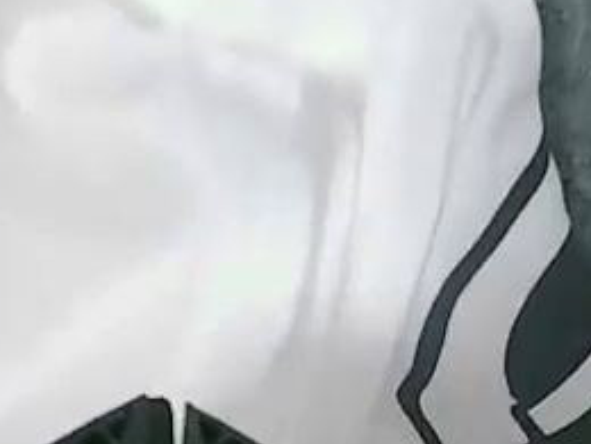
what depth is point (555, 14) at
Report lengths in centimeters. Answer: 18.8 cm
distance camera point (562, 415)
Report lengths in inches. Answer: 7.3 in
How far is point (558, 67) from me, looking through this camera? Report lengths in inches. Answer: 7.5 in
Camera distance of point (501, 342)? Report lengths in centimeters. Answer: 17.7 cm
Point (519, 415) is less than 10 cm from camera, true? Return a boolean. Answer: false
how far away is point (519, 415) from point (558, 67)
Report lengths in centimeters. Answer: 6.3 cm
